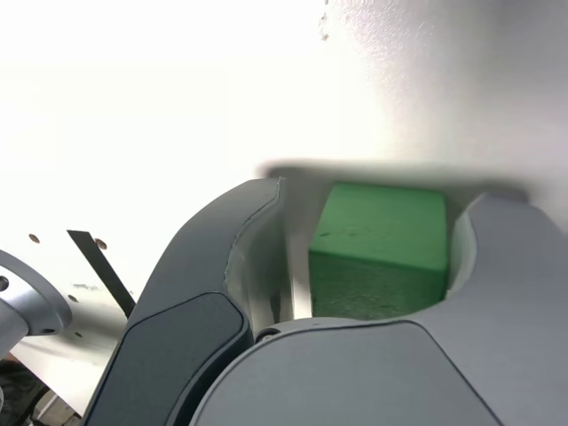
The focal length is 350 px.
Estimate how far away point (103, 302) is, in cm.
26.9
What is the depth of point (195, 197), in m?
0.167
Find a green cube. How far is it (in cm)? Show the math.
Position in the image: (379, 246)
Opposite edges: (310, 251), (446, 251)
Apparent size = 446 - 310 = 136 px
True size ≈ 3.9 cm
Distance = focal length · true size / apparent size = 350 · 3.9 / 136 = 10.0 cm
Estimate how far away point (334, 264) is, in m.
0.105
